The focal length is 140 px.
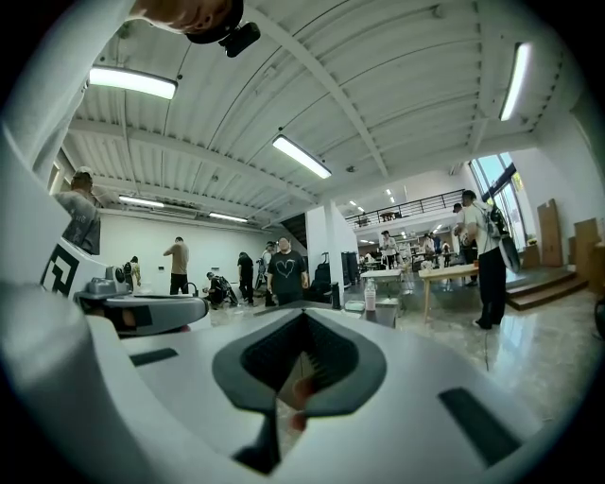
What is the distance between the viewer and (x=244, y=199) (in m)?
3.408

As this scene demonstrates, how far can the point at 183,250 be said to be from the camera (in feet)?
6.693

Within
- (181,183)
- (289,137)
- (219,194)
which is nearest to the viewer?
(289,137)

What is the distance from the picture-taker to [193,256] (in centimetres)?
337.2

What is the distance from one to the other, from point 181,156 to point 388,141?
3.192 m

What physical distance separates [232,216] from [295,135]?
2923mm

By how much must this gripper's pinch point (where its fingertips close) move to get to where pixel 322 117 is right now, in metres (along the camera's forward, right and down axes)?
(1.291, 0.241, -1.517)

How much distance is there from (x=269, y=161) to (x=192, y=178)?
1.607m

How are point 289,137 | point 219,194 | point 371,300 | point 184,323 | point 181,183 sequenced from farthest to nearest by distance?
point 219,194 > point 181,183 > point 289,137 > point 371,300 > point 184,323

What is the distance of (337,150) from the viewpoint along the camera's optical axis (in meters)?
1.977

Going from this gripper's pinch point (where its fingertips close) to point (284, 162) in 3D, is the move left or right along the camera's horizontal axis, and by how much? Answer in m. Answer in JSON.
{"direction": "left", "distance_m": 0.312}

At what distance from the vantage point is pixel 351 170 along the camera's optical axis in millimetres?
2116

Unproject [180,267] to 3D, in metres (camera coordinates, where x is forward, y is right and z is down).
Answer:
(1.960, -2.093, 0.466)

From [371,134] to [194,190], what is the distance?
11.685ft

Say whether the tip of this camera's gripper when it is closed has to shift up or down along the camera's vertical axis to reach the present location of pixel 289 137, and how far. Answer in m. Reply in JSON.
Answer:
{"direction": "up", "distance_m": 1.440}

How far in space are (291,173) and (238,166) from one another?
0.950m

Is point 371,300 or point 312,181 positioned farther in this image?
point 312,181

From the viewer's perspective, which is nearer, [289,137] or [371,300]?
[371,300]

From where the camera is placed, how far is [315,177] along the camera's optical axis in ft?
8.782

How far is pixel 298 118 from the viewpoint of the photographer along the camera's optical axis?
55.10 inches

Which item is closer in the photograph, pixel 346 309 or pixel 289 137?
pixel 346 309

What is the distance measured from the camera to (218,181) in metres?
2.495

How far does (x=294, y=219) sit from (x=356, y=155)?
2534 millimetres

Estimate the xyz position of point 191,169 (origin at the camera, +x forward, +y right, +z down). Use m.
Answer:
(1.999, -1.985, -1.243)

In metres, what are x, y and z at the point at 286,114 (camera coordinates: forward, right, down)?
(1.337, -0.190, -1.447)

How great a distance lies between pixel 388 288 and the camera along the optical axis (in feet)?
7.479

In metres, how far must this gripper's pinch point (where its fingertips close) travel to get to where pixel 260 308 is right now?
3.392
